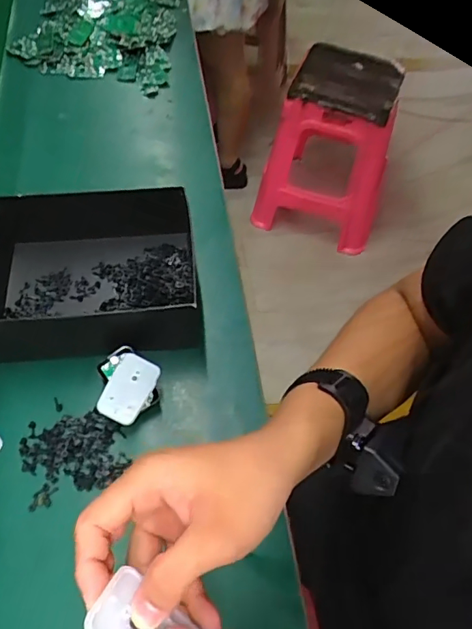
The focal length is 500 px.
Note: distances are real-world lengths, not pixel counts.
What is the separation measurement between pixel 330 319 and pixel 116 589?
132.9cm

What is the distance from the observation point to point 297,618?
1.548 feet

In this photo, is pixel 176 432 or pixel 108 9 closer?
pixel 176 432

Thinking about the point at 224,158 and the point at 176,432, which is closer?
the point at 176,432

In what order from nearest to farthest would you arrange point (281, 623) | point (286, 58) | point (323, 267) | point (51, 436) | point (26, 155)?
point (281, 623)
point (51, 436)
point (26, 155)
point (323, 267)
point (286, 58)

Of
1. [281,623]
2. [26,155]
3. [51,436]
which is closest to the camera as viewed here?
[281,623]

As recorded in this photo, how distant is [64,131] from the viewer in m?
0.807

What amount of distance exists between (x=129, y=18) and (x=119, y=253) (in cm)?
63.0

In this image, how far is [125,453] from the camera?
51.5 cm

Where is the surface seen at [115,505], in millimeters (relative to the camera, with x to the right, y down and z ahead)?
(-65, 103, 269)

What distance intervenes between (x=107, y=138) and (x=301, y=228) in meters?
1.035

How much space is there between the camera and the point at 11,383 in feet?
1.803

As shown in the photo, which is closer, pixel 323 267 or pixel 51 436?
pixel 51 436

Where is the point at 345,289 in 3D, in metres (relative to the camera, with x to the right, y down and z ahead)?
(0.349, -0.079, 1.596)

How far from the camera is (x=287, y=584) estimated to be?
496 millimetres

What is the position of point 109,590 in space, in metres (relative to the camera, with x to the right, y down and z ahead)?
(-0.065, 0.142, 0.259)

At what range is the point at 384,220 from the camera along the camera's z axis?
69.03 inches

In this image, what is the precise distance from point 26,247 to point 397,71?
48.05 inches

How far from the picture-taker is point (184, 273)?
0.636 m

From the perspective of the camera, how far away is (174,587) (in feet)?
0.817

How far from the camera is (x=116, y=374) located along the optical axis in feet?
1.726

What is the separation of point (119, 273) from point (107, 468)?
0.799 ft
